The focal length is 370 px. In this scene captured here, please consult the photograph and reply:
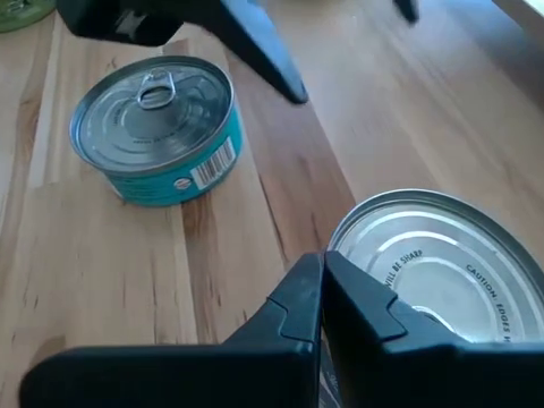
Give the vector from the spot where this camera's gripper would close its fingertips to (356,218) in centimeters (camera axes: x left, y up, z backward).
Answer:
(-1.5, 1.4, -2.7)

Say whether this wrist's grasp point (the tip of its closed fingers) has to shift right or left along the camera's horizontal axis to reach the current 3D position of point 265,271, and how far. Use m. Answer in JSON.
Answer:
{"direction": "left", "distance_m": 0.019}

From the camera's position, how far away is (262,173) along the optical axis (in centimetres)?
20.5

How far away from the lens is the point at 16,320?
0.18 m

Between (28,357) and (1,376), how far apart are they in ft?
0.04

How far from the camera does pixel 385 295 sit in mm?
76

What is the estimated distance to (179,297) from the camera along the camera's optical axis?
0.17m

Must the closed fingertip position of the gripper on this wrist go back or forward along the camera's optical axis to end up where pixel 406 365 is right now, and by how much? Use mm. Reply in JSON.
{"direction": "back", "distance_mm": 60}

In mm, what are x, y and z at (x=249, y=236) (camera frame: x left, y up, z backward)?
(11, -16, -185)

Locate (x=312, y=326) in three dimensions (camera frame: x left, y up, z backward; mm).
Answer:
(-7, -21, -63)

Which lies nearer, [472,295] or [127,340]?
[472,295]

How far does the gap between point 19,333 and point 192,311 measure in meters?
0.08

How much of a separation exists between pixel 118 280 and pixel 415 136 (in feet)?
0.57

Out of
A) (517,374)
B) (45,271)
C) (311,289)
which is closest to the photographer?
(517,374)

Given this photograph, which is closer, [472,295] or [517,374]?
[517,374]

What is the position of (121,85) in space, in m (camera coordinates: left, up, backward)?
(0.082, 0.065, -0.207)

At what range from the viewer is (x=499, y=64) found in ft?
0.76

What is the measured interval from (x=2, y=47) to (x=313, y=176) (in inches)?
11.35

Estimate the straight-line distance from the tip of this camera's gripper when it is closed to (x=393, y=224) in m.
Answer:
0.04

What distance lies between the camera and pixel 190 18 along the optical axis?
14.4 centimetres

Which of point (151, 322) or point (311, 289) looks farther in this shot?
point (151, 322)

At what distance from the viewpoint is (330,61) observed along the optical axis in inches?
9.92

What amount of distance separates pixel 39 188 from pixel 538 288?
0.25 metres

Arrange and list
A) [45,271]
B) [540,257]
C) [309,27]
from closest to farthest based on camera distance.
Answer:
[540,257]
[45,271]
[309,27]

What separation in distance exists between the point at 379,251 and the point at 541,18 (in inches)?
6.37

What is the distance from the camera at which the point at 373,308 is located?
0.227 ft

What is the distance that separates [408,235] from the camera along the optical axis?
0.13 meters
